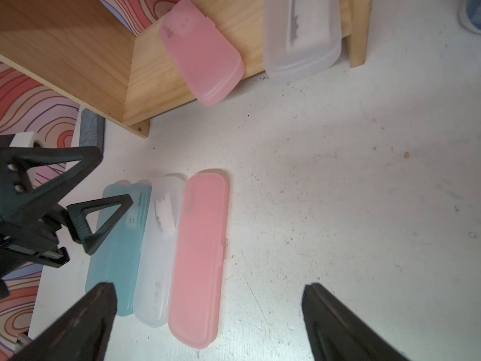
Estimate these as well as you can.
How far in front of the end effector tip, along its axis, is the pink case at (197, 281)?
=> around 13.3 centimeters
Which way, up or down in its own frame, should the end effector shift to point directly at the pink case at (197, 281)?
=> down
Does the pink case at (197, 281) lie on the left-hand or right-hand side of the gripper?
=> left
